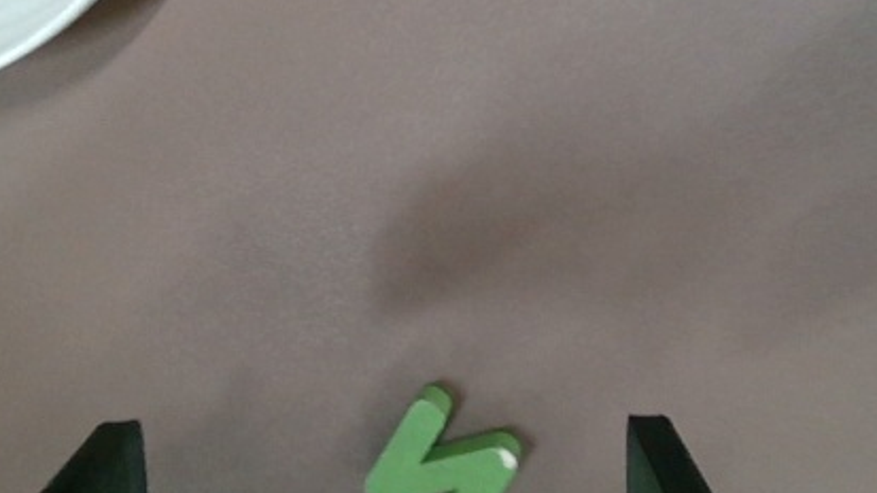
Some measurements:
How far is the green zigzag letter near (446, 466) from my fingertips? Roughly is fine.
Roughly 4 cm.

